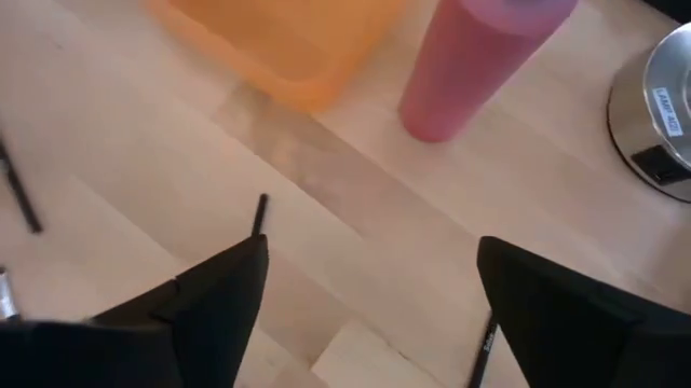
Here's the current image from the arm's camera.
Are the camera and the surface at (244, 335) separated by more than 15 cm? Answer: No
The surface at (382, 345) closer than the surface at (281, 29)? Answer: Yes
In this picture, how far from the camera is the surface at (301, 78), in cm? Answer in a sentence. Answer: The depth of the surface at (301, 78) is 27.0 cm.
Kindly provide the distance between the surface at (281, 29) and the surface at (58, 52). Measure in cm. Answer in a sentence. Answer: The vector from the surface at (281, 29) to the surface at (58, 52) has a length of 17.6 cm.
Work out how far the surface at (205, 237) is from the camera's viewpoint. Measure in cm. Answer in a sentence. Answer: The surface at (205, 237) sits 24.9 cm from the camera.
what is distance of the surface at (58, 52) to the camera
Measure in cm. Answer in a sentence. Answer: The depth at the surface at (58, 52) is 27.4 cm.
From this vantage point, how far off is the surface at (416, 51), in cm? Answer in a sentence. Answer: Along the camera's viewing axis, the surface at (416, 51) is 27.4 cm out.
